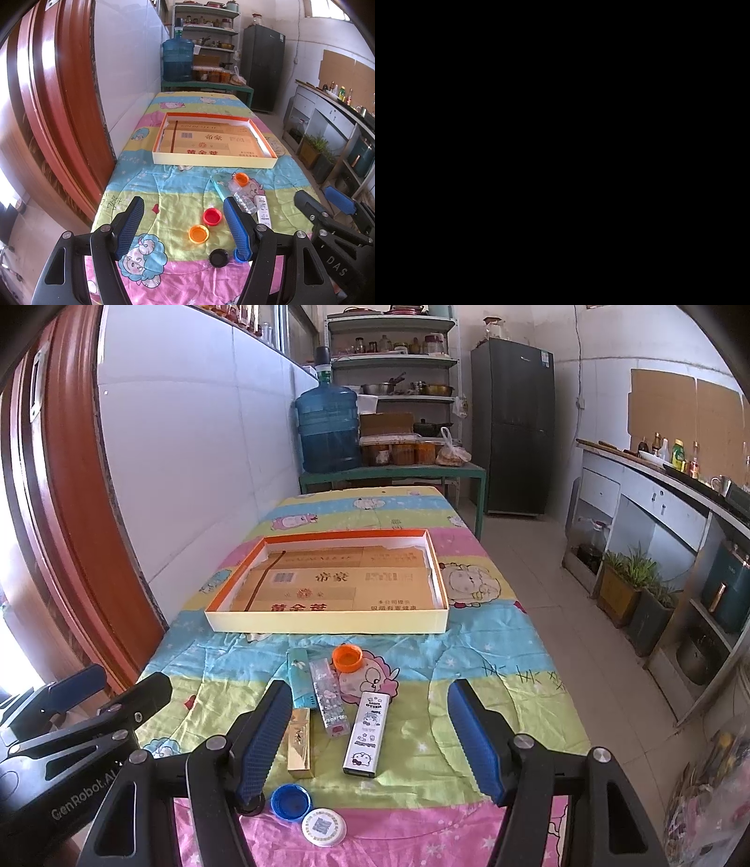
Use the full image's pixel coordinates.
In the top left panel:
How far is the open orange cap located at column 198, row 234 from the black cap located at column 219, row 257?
roughly 5.2 cm
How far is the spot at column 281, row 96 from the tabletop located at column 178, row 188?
roughly 259.3 cm
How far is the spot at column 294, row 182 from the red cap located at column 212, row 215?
roughly 24.3 cm
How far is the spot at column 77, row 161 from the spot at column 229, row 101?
roughly 75.9 cm
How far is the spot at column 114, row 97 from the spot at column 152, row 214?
roughly 27.3 cm
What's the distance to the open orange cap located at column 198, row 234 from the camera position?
roughly 20.7 cm
